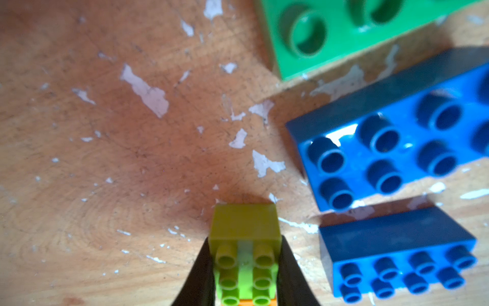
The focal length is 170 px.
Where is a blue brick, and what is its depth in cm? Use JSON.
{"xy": [418, 117], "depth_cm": 5.0}
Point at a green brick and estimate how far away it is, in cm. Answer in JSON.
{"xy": [314, 32], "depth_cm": 4.0}
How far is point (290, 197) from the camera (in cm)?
8.8
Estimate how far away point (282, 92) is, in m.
0.065
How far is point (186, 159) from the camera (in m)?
0.077
